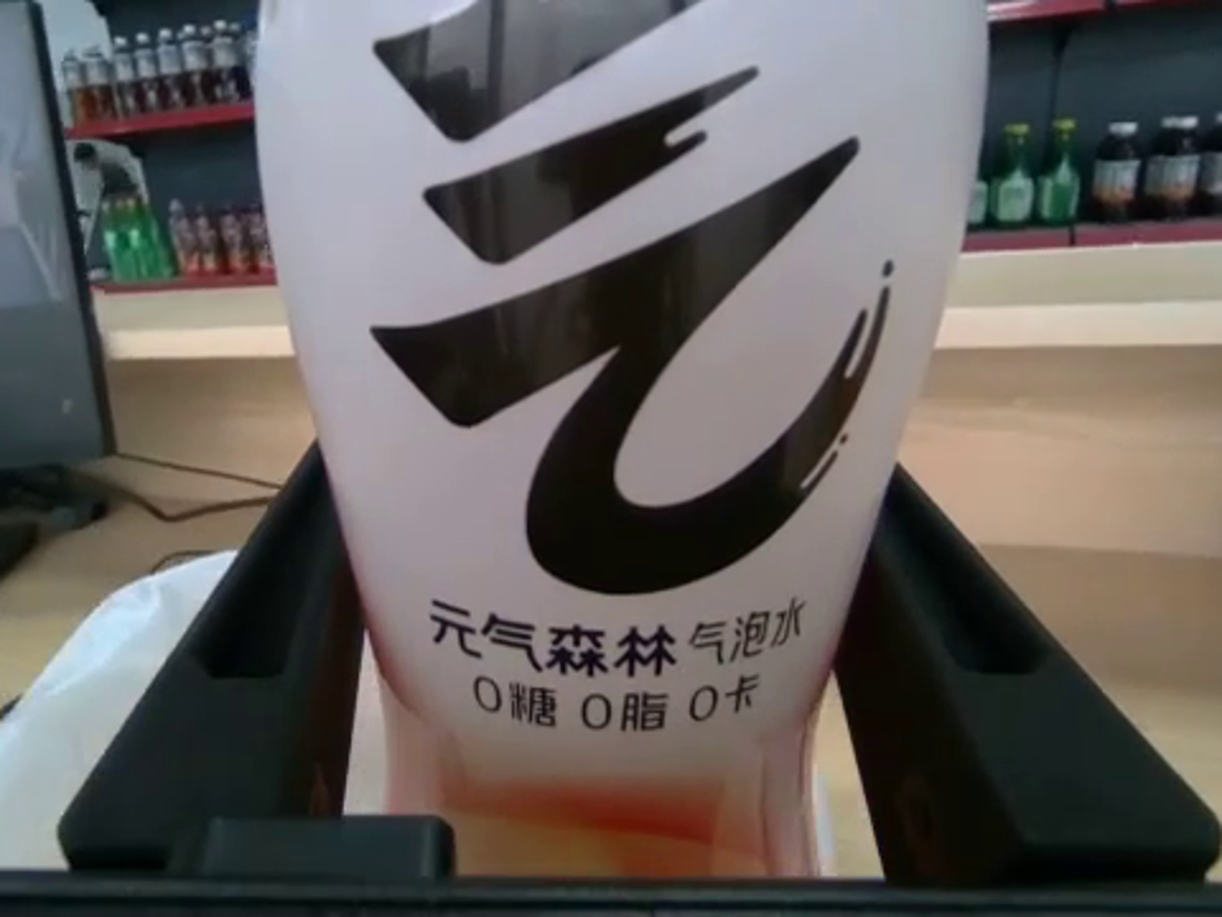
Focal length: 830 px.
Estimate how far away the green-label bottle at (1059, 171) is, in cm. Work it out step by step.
True span ≈ 20.5 cm
Edges: (1059, 120), (1059, 222)
Apparent span = 222 − 120 = 102 px
Depth = focal length × true span / apparent span = 830 × 20.5 / 102 = 166.8 cm
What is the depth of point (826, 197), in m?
0.061
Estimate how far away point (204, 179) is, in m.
2.063
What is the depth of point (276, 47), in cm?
6.4
